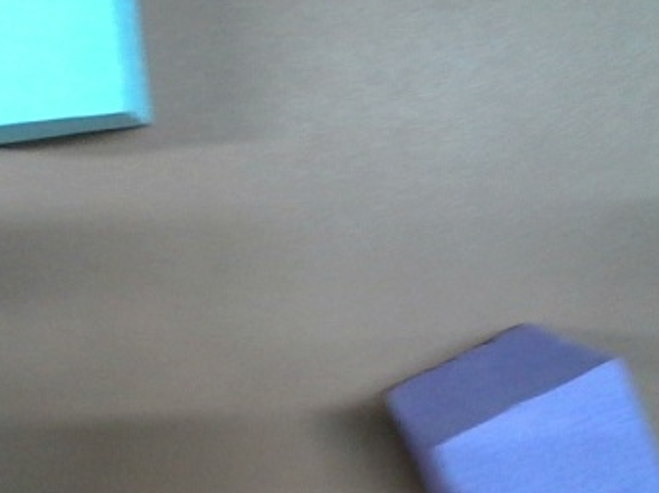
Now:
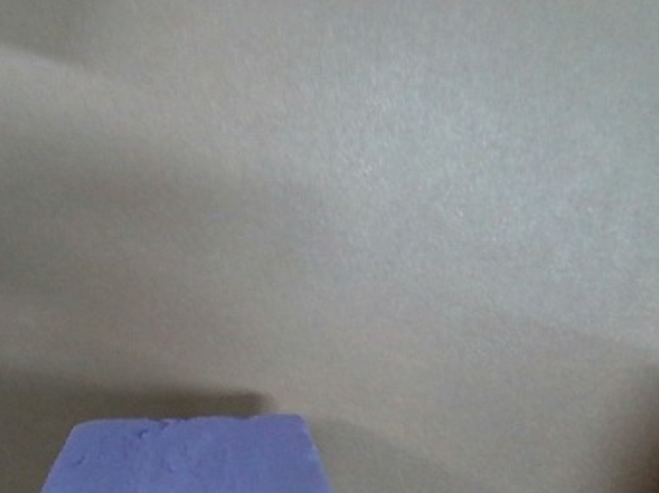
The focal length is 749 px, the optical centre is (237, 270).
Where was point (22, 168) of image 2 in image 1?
[239, 230]
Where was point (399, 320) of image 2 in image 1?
[552, 236]
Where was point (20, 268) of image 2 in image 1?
[263, 303]
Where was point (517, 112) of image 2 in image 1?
[585, 51]
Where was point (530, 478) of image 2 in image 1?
out of view
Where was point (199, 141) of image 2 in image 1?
[361, 162]
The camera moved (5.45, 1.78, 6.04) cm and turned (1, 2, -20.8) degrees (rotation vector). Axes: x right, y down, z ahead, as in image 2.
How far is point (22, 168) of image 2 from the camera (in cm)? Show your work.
Match in image 1: (239, 230)
Lens distortion: small
Without the rotation = (239, 230) rotated by (-1, -2, 20.8) degrees = (225, 241)
Parallax in x = 225 - 22 = 203 px
Pixels from centre = 225 - 237 = -12 px
Depth = (focal length * move right - pixels from centre * move ahead) / parallax = (749 * 5.45 - (-12) * 6.04) / 203 = (4082.05 - (-72.48)) / 203 = 4154.53 / 203 = 20.5 cm
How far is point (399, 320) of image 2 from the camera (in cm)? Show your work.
Match in image 1: (552, 236)
Lens distortion: small
Without the rotation = (552, 236) rotated by (-1, -2, 20.8) degrees = (512, 357)
Parallax in x = 512 - 399 = 113 px
Pixels from centre = 512 - 237 = 275 px
Depth = (focal length * move right - pixels from centre * move ahead) / parallax = (749 * 5.45 - 275 * 6.04) / 113 = (4082.05 - 1661) / 113 = 2421.05 / 113 = 21.4 cm
